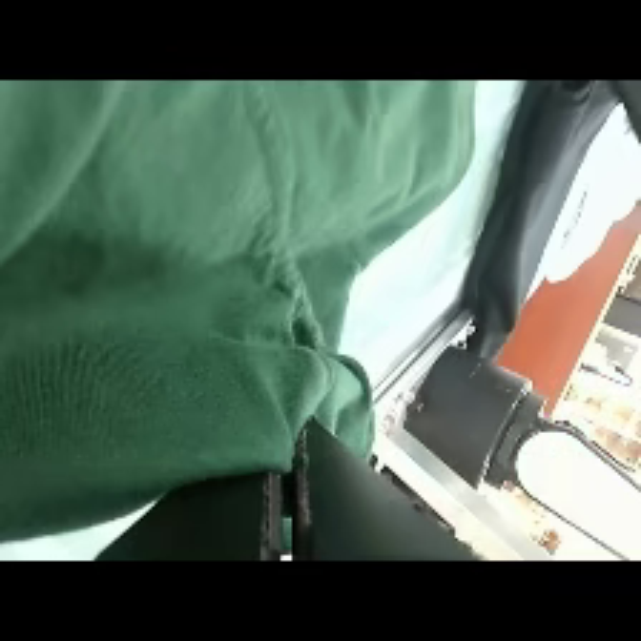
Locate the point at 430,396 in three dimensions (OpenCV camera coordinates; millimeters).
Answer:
(103, 50, 535)

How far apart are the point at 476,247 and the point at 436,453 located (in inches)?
6.53

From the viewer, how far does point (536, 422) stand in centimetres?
48.8

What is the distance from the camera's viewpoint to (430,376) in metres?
0.546

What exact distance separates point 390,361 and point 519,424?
103 mm

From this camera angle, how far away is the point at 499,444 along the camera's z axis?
49.2cm

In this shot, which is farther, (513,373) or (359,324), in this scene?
(513,373)

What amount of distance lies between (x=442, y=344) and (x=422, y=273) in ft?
0.380

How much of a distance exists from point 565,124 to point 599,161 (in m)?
0.365

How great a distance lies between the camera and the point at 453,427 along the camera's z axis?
50.9 centimetres

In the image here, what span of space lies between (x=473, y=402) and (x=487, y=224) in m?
0.139

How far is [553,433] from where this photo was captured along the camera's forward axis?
0.476m

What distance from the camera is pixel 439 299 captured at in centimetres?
52.4

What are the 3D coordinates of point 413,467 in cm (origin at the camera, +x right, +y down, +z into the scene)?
(8.1, 9.6, 48.4)

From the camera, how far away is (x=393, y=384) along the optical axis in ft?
1.617

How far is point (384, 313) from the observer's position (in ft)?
1.399

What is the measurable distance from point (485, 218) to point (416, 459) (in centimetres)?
19.1

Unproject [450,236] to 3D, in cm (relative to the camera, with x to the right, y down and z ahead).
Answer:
(10.4, -6.6, 47.3)

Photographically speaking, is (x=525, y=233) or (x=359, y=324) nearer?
(x=359, y=324)

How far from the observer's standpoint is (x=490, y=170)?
48.3 centimetres
